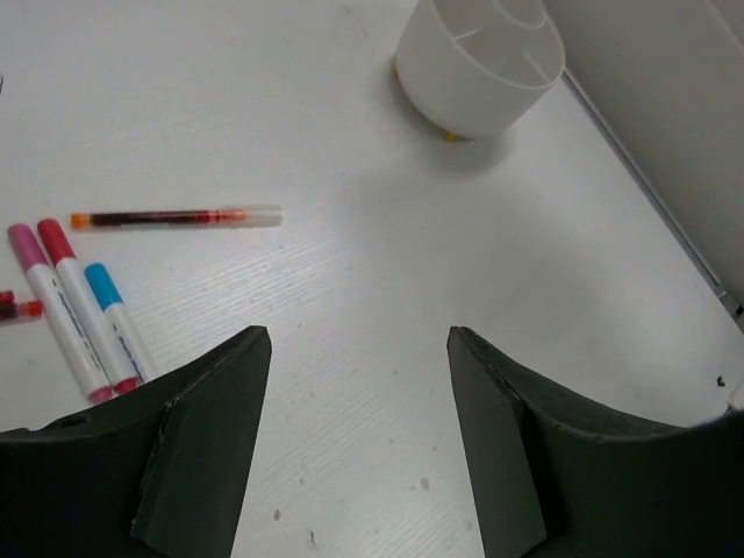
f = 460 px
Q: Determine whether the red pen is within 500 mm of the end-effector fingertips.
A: Yes
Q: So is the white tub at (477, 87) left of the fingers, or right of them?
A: right
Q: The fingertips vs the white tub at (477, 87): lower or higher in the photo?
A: Lower
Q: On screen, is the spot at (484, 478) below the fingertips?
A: Yes
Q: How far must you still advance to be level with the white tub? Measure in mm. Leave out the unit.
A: 299
